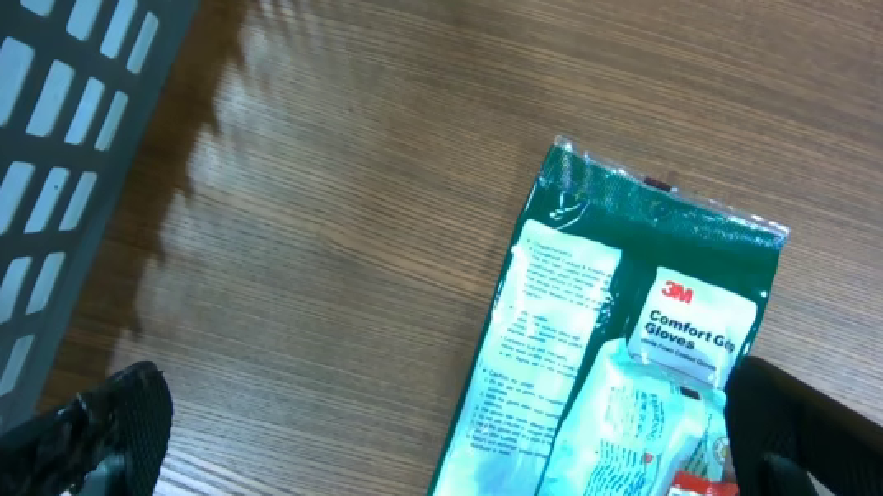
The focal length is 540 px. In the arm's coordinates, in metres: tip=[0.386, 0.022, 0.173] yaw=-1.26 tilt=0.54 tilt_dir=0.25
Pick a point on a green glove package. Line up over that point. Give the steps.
Green glove package: at (636, 276)
Going straight down, the gripper lands at: (434, 296)
Error right in the picture: about 0.103 m
Error up in the picture: about 0.012 m
Picture right, in the arm's axes = (cos(yaw), sin(yaw)) = (cos(-1.26), sin(-1.26)) = (0.306, -0.952)
Picture up, in the arm's axes = (-sin(yaw), cos(yaw)) = (0.952, 0.306)
Move = error right * picture right + error up * picture up = 0.103 * (0.306, -0.952) + 0.012 * (0.952, 0.306) = (0.043, -0.094) m
New position = tip + move = (0.386, 0.022) + (0.043, -0.094) = (0.429, -0.072) m
Distance to move = sqrt(0.043^2 + (-0.094)^2) = 0.103 m
Lined up to begin with (within 0.02 m)? 0.103 >= 0.02, so no
